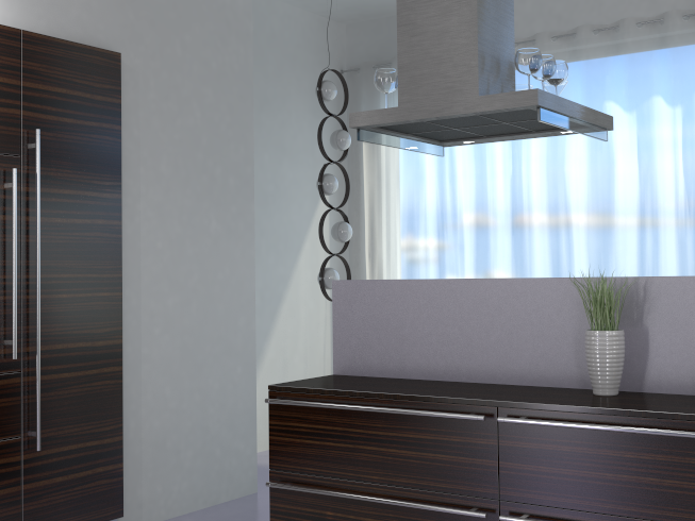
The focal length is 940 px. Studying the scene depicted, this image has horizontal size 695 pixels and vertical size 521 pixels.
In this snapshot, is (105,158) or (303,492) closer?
(303,492)

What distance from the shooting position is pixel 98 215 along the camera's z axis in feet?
15.8

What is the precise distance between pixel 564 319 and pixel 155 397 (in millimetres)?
2415

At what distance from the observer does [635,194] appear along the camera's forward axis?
21.5 ft

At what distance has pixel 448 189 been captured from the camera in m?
7.49

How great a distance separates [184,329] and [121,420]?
0.67m

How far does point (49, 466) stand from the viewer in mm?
4551

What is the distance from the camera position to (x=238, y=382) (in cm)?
572

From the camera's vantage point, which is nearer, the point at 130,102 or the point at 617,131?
the point at 130,102

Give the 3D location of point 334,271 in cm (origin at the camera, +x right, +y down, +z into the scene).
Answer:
(-9, 8, 677)

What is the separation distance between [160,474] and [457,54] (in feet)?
9.08

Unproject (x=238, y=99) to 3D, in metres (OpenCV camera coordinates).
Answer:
(-0.66, -0.98, 5.77)

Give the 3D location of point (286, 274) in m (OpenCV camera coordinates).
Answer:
(-0.48, 0.11, 7.46)

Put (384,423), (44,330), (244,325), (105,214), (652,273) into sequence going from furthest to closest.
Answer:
(652,273), (244,325), (105,214), (44,330), (384,423)

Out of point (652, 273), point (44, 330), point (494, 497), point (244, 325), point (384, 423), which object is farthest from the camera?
point (652, 273)

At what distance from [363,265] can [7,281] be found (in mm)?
3962

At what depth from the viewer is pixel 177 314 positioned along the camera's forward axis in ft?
17.4

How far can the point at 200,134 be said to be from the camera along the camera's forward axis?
549 cm

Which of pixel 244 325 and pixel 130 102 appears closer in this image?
pixel 130 102

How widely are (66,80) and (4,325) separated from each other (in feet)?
4.04

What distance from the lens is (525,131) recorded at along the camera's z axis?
475cm

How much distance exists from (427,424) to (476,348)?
1.77ft

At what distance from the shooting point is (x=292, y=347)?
7.50m
